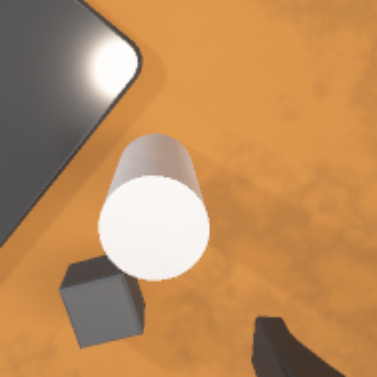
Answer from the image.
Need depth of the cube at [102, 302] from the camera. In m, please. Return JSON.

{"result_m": 0.190}

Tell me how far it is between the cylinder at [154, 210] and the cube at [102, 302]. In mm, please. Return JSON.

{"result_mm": 70}

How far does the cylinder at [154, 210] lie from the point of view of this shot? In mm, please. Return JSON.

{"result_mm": 137}

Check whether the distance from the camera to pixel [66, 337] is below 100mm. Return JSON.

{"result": false}

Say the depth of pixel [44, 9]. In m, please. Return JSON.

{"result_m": 0.177}

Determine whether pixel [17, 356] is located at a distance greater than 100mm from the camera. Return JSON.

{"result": true}

